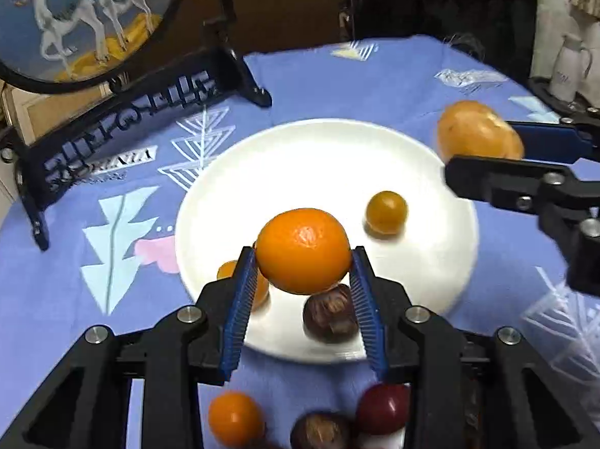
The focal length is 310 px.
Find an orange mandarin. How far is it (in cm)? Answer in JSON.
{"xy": [303, 250], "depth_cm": 10.7}
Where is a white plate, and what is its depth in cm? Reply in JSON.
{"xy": [255, 170], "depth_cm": 32.5}
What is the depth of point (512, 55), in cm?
117.7
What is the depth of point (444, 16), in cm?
101.9
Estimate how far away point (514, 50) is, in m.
1.170
